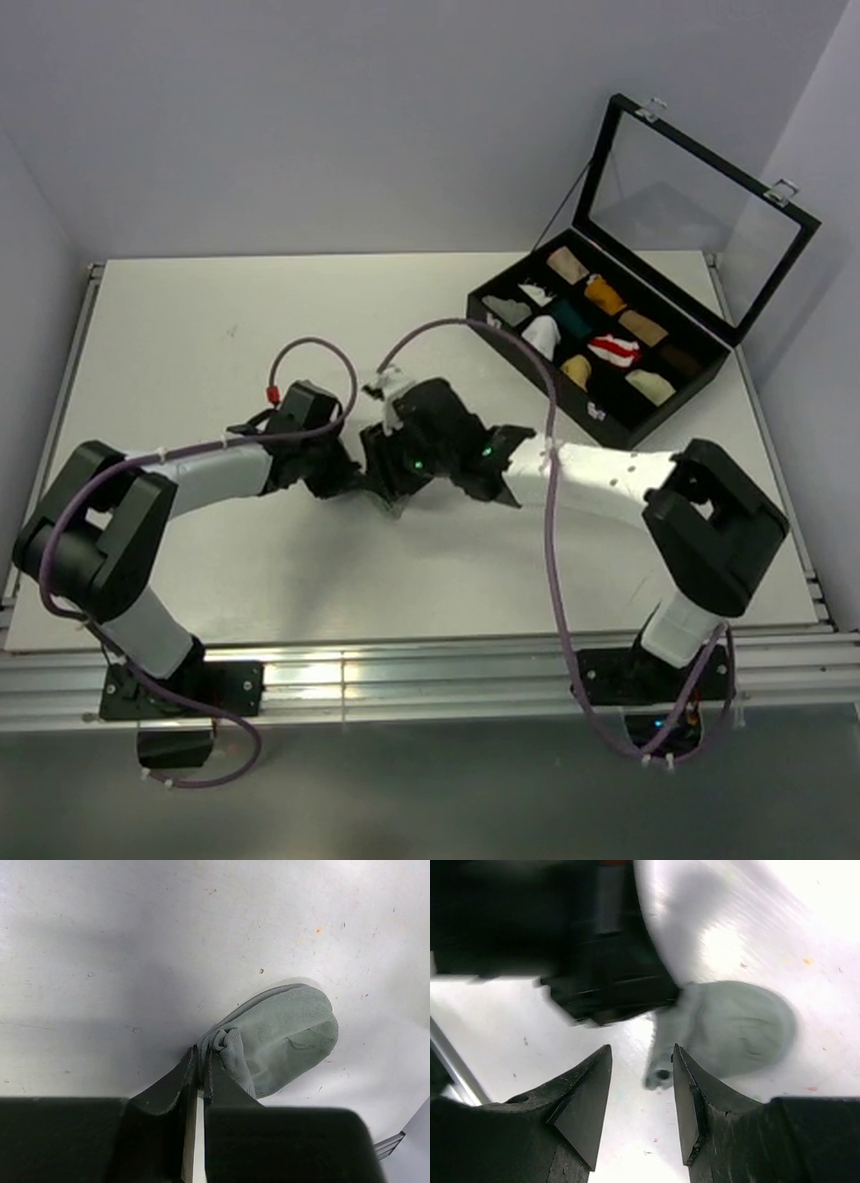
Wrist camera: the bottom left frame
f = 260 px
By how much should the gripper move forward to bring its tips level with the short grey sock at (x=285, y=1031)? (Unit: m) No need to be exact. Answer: 0.02 m
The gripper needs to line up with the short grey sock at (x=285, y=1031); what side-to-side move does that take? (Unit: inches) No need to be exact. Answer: right 2 in
